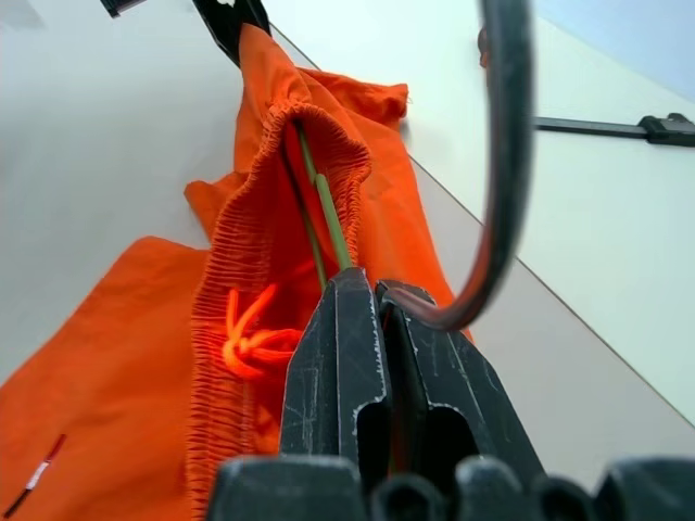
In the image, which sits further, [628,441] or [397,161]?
[397,161]

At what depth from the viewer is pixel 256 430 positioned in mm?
133

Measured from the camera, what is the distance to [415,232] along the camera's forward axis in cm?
29.0

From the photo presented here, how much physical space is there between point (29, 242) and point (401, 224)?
24.4cm

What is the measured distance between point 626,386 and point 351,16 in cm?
52.3

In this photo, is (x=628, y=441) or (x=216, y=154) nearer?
(x=628, y=441)

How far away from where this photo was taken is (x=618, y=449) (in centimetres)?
23.8

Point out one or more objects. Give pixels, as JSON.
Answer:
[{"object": "wire hanger", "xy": [327, 212]}]

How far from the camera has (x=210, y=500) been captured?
4.6 cm

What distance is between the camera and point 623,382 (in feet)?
0.87

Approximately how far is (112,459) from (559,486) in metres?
0.20

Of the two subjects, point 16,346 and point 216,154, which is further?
point 216,154

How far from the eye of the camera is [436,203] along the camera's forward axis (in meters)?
0.35

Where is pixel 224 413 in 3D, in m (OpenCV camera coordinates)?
(-0.037, 0.047, 0.132)

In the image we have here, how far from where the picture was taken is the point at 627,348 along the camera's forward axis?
282 mm

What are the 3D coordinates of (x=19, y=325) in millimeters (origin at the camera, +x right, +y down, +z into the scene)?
(-184, 37, 241)

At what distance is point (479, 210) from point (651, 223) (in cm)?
15.5

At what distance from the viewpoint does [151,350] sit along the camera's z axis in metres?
0.23
